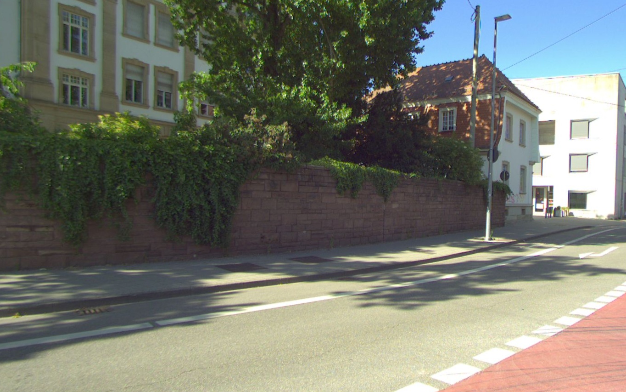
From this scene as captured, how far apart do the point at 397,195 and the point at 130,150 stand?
31.1 ft

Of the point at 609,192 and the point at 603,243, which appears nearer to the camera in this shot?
the point at 603,243

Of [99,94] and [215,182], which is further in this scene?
[99,94]

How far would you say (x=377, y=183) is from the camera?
50.8 feet

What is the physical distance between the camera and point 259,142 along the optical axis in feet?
40.2

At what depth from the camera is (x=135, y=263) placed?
10227mm

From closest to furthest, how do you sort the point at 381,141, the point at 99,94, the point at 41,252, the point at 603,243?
the point at 41,252 < the point at 603,243 < the point at 381,141 < the point at 99,94

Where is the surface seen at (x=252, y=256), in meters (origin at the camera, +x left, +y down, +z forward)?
(1.49, 1.45, 11.49)

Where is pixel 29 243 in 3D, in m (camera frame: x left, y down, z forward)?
(5.47, 0.90, 9.36)

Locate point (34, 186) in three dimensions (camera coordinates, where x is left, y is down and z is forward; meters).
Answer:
(5.35, -0.17, 9.34)

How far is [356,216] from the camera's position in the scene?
14708mm

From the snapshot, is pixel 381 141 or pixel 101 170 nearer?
pixel 101 170

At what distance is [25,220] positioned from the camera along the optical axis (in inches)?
366

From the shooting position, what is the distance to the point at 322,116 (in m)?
16.6

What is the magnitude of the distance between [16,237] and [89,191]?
1489 mm

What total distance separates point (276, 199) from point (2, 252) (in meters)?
5.92

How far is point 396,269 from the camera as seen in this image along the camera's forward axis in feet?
35.7

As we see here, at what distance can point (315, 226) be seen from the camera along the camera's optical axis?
13411 mm

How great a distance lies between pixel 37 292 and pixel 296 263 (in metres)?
5.06

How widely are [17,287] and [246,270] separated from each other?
3.87 m

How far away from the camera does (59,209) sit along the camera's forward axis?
9296 mm

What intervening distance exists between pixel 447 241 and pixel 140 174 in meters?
10.6

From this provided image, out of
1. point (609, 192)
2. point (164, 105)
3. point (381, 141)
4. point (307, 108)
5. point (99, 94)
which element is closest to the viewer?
point (307, 108)
